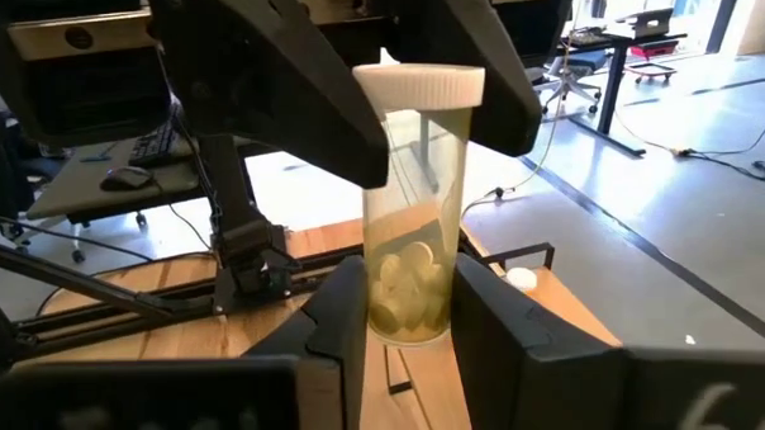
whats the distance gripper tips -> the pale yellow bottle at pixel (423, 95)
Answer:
Approximately 50 mm
